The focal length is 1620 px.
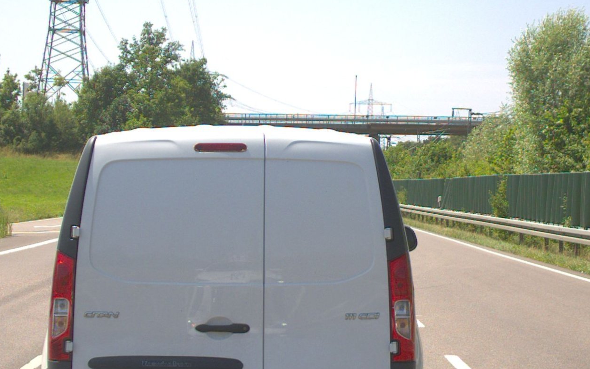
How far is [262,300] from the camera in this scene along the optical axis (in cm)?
704

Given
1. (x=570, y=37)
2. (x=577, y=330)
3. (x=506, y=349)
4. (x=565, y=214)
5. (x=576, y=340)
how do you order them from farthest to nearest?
(x=570, y=37) > (x=565, y=214) > (x=577, y=330) > (x=576, y=340) > (x=506, y=349)

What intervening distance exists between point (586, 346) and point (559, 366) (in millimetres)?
1909

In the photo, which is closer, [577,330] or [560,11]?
[577,330]

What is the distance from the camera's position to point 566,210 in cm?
3846

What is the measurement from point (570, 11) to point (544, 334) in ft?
126

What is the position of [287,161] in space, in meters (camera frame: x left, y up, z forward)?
(0.03, 0.10, 7.11)

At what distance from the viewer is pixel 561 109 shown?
51.9 meters

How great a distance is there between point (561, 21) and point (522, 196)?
11325 mm

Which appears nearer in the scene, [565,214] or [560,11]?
[565,214]

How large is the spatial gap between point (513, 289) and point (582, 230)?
34.5 feet

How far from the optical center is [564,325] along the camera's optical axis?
58.9ft

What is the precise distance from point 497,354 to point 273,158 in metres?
7.84

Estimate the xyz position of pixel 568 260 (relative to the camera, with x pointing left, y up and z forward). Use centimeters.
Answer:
(-562, -155, 3315)

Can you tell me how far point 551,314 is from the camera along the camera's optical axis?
1942 cm

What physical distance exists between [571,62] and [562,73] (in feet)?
5.25

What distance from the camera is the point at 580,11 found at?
53614 millimetres

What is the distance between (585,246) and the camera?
36.2 m

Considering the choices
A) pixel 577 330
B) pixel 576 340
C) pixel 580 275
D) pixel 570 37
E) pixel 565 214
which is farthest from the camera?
pixel 570 37

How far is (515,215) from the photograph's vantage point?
45483 mm

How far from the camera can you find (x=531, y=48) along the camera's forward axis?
53.8 m

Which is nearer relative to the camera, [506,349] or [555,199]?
[506,349]

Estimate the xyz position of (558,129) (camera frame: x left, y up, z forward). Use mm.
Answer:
(-8317, 1733, 51003)
